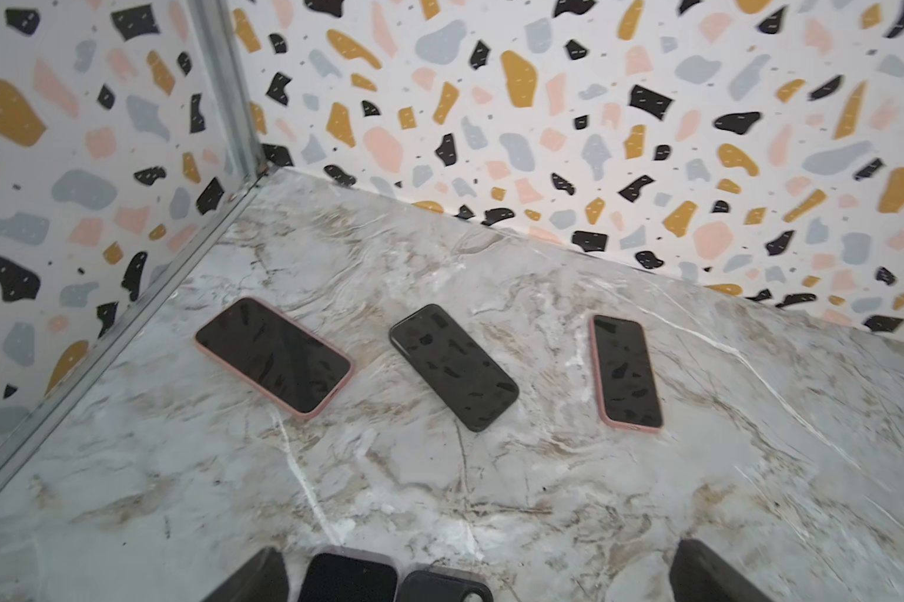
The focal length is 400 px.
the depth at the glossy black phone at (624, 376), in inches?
I'd say 18.5 inches.

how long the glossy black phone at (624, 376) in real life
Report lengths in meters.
0.141 meters or so.

